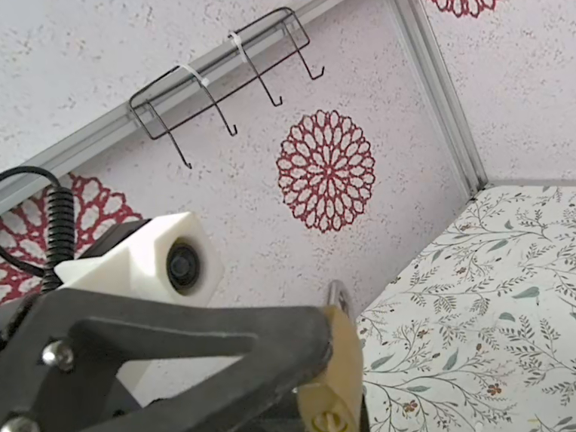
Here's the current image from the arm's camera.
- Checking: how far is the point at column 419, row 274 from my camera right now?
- Roughly 70.5 centimetres.
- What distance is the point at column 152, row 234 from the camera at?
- Maybe 19.9 centimetres.
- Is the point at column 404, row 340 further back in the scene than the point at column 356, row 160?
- no
